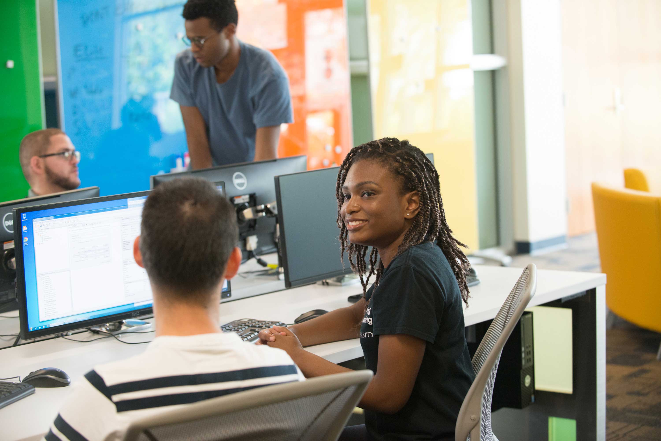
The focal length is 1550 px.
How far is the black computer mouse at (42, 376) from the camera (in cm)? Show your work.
Endpoints: (21, 381), (70, 381)
Actual size ≈ 13.8 cm
Size in the image = 70 - 21 = 49 px
Depth = focal length * actual size / size in the image = 1550 * 13.8 / 49 = 436.5 cm
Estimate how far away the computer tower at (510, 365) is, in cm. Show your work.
Endpoints: (491, 319), (491, 411)
Actual size ≈ 30.3 cm
Size in the image = 411 - 319 = 92 px
Depth = focal length * actual size / size in the image = 1550 * 30.3 / 92 = 510.5 cm
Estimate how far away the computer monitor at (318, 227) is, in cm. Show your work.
Endpoints: (304, 171), (317, 281)
Actual size ≈ 35.8 cm
Size in the image = sqrt((317 - 304)^2 + (281 - 171)^2) = 111 px
Depth = focal length * actual size / size in the image = 1550 * 35.8 / 111 = 499.9 cm
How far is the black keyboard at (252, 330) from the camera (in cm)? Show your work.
Endpoints: (221, 328), (286, 324)
Actual size ≈ 19.5 cm
Size in the image = sqrt((286 - 221)^2 + (328 - 324)^2) = 65 px
Depth = focal length * actual size / size in the image = 1550 * 19.5 / 65 = 465.0 cm
